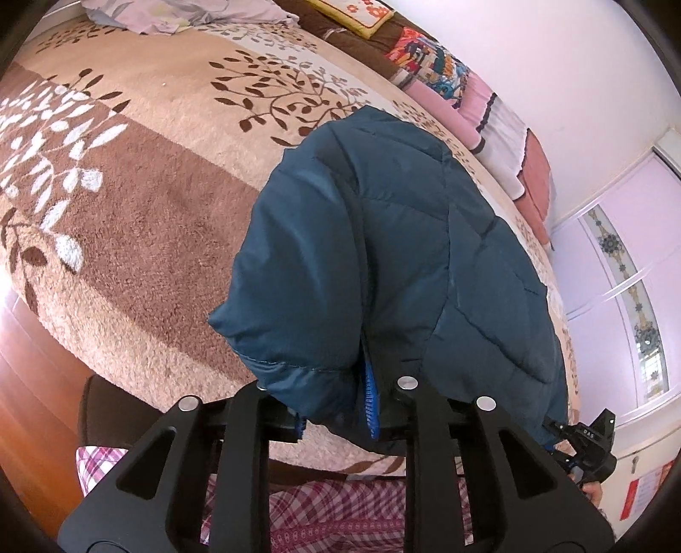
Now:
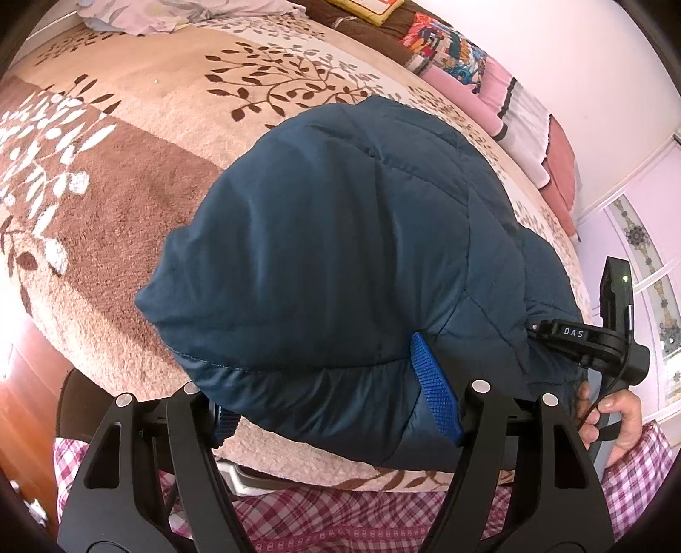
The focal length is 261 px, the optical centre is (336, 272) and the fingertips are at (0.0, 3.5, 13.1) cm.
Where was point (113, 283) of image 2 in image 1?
[134, 282]
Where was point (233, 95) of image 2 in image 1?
[239, 105]
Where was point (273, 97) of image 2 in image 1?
[275, 110]
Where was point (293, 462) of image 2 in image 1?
[308, 446]
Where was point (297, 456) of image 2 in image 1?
[313, 441]
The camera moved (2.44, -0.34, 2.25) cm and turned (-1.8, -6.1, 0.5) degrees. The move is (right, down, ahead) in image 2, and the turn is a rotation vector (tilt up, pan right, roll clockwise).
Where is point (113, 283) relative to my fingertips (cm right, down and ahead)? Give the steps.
Match in image 1: (134, 282)
Lens distortion: too large to triangulate
Depth ≈ 11.1 cm
Right of the camera ≈ -13.1 cm
Down from the camera ≈ 0.6 cm
Offset = (right, down, depth) - fingertips = (-13.1, 0.6, 11.1) - (0.0, 3.5, 13.1) = (-13.1, -2.9, -2.0) cm
Between the fingers? no
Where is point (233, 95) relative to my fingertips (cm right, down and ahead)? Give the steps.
Match in image 1: (239, 105)
Lens distortion: too large to triangulate
Depth ≈ 21.3 cm
Right of the camera ≈ -10.9 cm
Down from the camera ≈ -18.8 cm
Offset = (right, down, depth) - fingertips = (-10.9, -18.8, 21.3) - (0.0, 3.5, 13.1) = (-10.9, -22.3, 8.2) cm
Between the fingers? no
